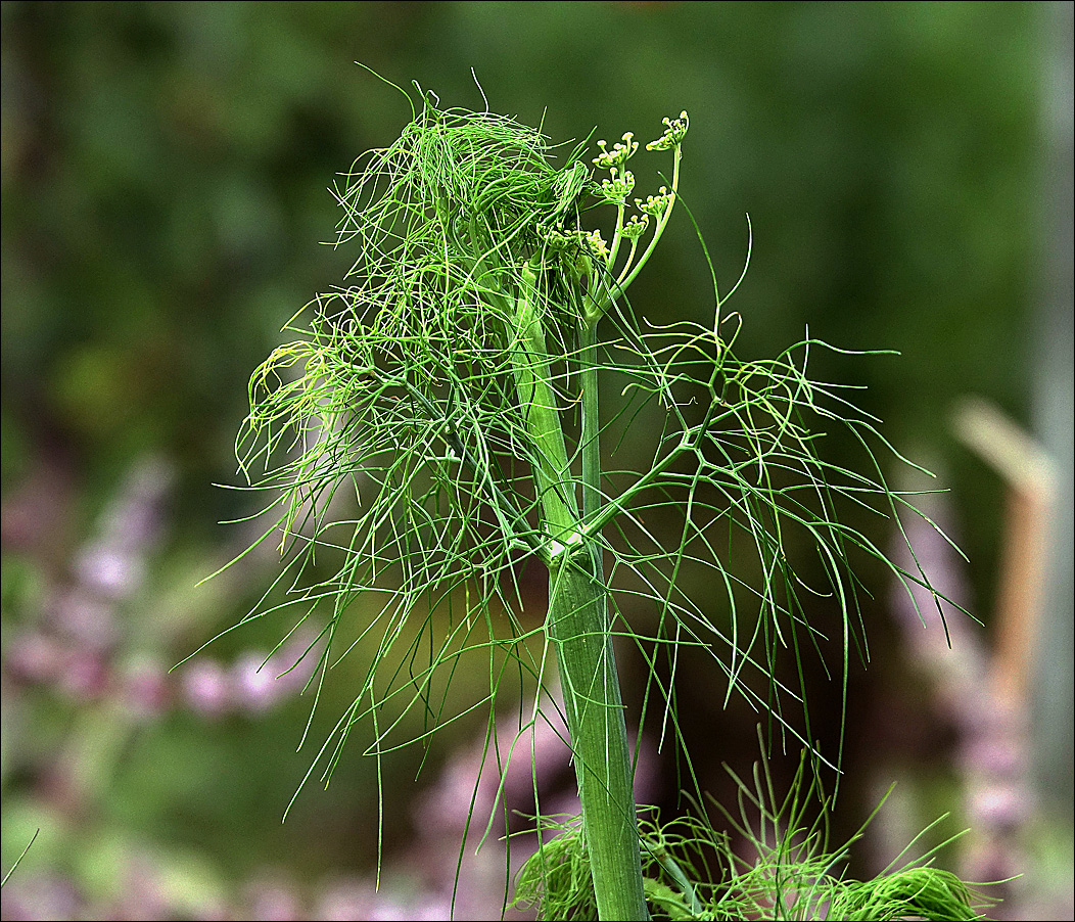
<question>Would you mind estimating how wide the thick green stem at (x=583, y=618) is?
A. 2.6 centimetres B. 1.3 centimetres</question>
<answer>B</answer>
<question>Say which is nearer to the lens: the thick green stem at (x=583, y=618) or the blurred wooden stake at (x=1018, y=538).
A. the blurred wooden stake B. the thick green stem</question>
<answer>B</answer>
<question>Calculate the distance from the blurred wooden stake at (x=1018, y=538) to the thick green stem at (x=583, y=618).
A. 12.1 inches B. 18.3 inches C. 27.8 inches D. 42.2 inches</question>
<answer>C</answer>
